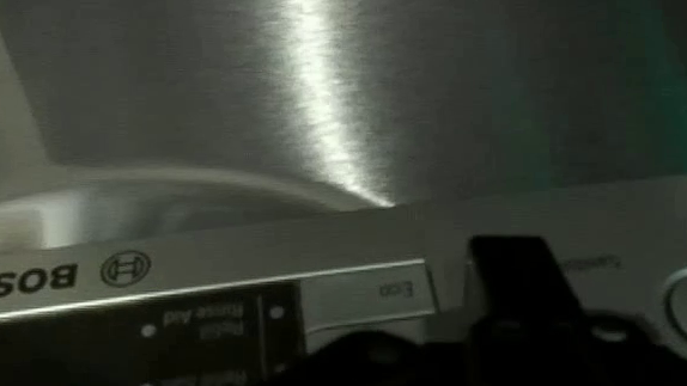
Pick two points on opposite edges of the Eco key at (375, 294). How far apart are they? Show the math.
Real size ~ 2.9 cm
Edges: (302, 305), (431, 286)
Size in the image = sqrt((431 - 302)**2 + (305 - 286)**2) = 130 px
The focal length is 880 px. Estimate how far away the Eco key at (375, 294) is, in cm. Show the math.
Depth = focal length * real size / size in the image = 880 * 2.9 / 130 = 19.6 cm
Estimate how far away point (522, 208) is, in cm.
21.2
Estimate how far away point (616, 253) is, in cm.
20.1
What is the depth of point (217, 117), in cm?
28.1
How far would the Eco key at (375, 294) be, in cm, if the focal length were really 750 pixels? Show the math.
Depth = focal length * real size / size in the image = 750 * 2.9 / 130 = 16.7 cm
